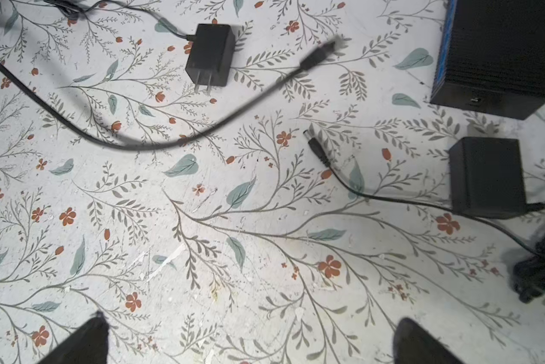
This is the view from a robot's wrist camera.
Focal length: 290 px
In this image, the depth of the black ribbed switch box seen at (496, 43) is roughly 22.1 centimetres.
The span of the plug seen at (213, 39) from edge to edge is 4.0 centimetres.
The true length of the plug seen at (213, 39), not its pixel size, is 5.6 centimetres.
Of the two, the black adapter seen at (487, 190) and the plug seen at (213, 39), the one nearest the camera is the black adapter.
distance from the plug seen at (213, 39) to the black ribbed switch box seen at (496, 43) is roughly 23.2 centimetres
